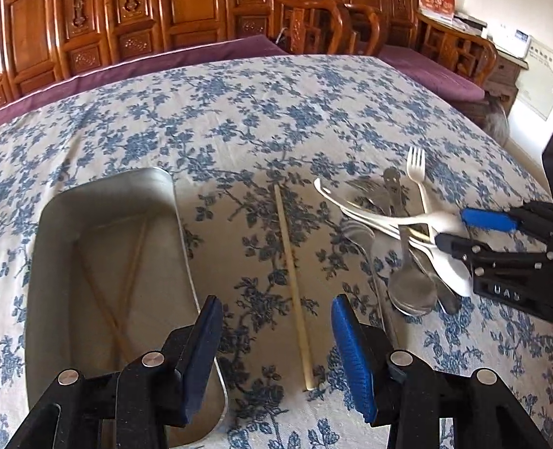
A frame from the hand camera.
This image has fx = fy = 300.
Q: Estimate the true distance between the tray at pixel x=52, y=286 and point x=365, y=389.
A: 22.6 centimetres.
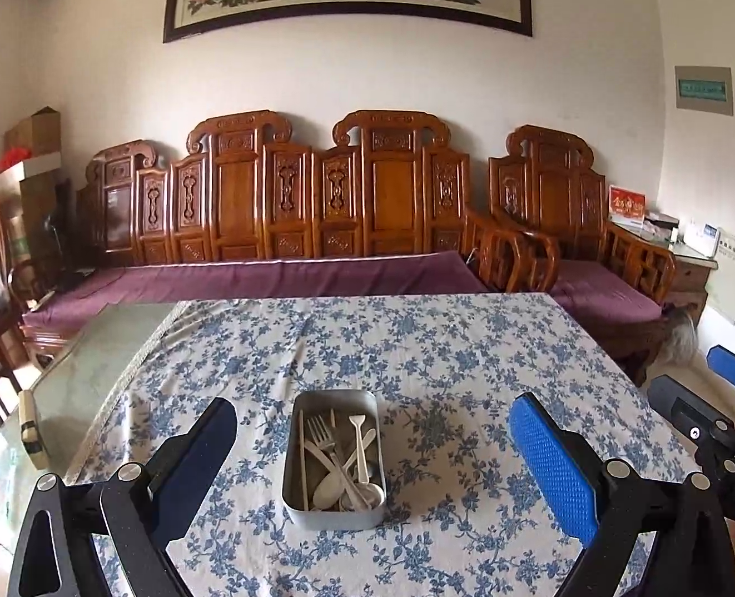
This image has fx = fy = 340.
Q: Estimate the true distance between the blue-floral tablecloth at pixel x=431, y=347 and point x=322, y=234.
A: 93.1 centimetres.
